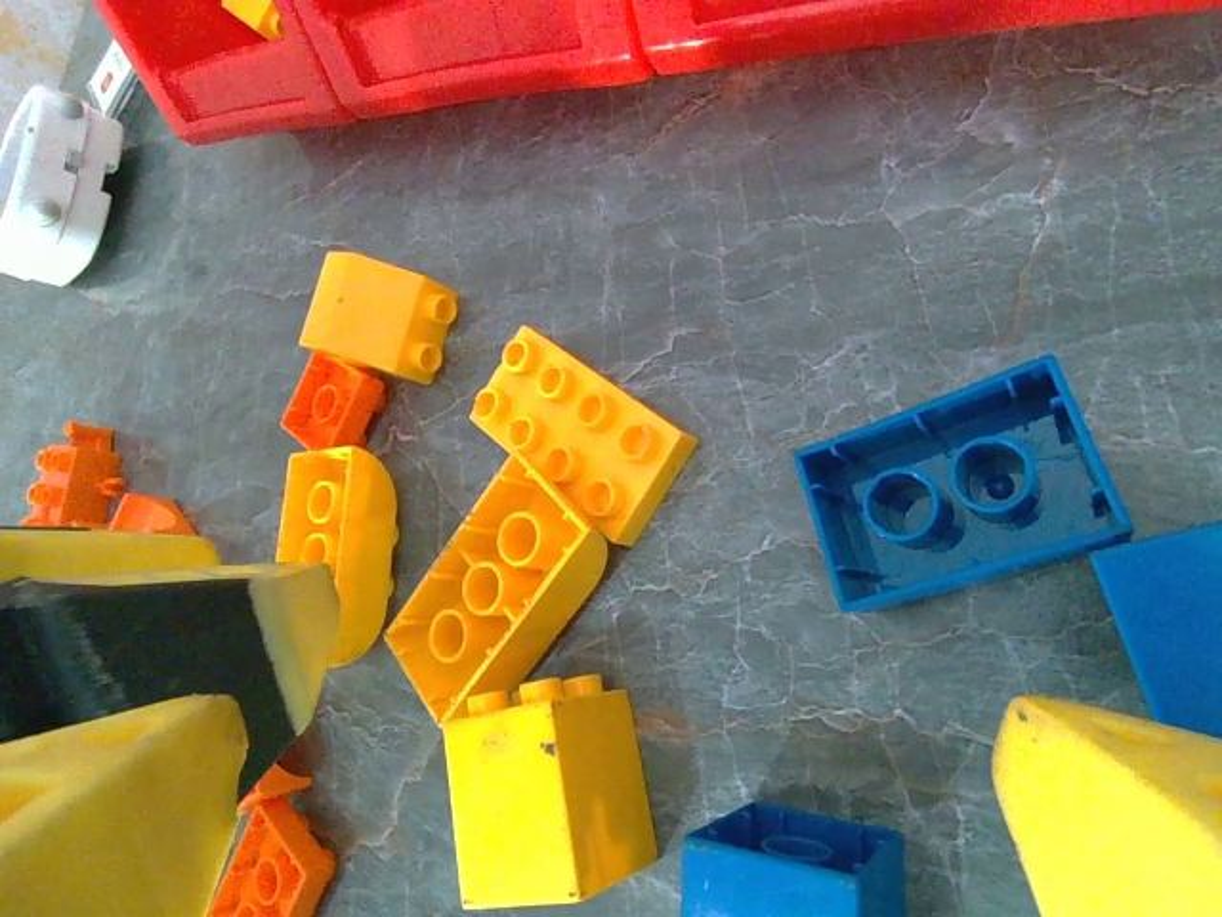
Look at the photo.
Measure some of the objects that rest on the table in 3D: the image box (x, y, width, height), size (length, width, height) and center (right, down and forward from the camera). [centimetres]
- blue toy block: [794, 355, 338, 256]; [4.8, 3.2, 2.4]; [6.4, 0.8, 13.8] cm

